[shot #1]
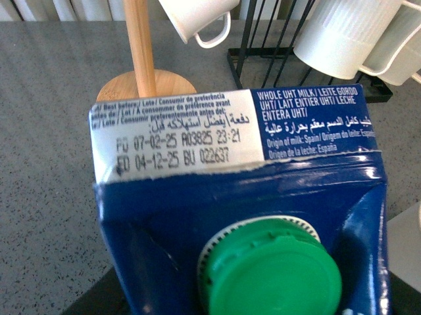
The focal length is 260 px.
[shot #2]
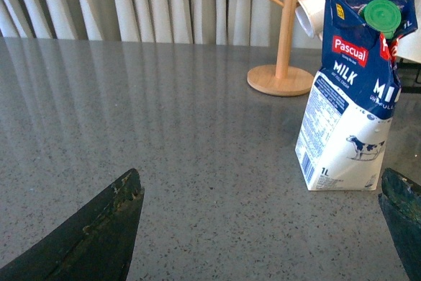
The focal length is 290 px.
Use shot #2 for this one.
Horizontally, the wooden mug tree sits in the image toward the right.
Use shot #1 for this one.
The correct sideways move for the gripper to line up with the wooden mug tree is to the left.
